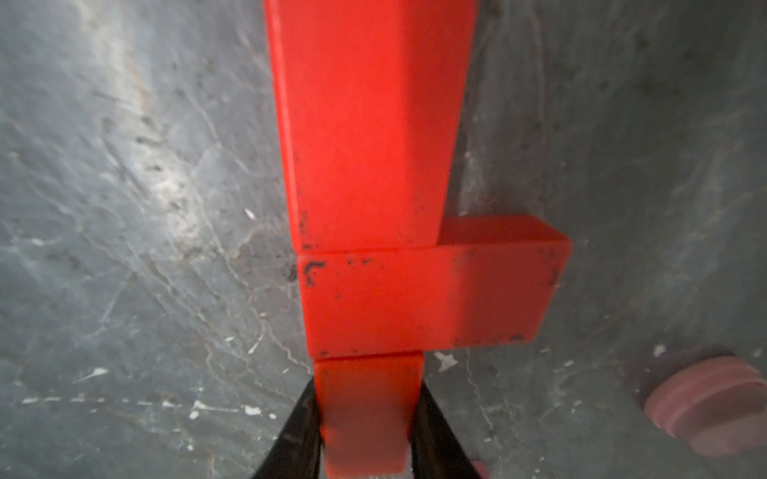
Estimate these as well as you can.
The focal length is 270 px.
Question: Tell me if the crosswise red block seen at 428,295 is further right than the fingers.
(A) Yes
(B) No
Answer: A

